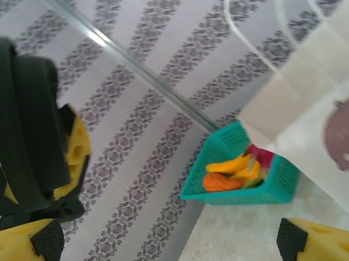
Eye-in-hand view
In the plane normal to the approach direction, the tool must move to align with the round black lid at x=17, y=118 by 5.8 cm left and 4.3 cm up.
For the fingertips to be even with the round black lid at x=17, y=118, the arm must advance 1.4 cm.
